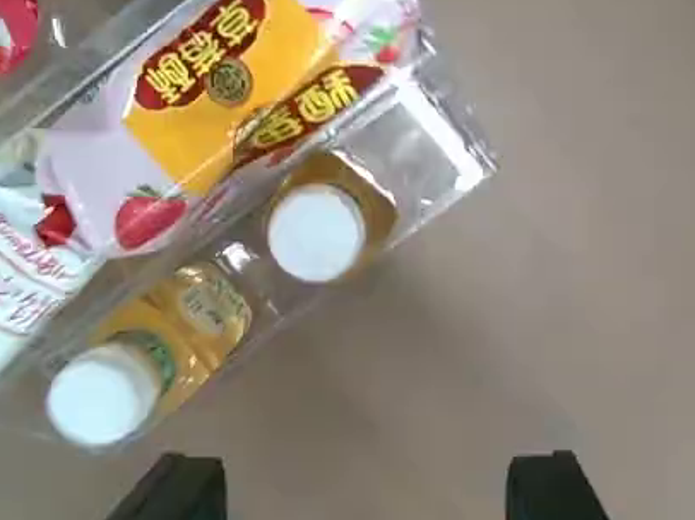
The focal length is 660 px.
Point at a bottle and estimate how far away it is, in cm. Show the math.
Location: (158, 349)
Opposite edges: (110, 318), (185, 400)
Size in the image = sqrt((185 - 110)^2 + (400 - 318)^2) = 111 px
Actual size: about 5.7 cm
Distance from the camera = focal length * actual size / size in the image = 660 * 5.7 / 111 = 33.9 cm
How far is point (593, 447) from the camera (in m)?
0.468
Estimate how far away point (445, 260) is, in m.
0.443
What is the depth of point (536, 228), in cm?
44.2
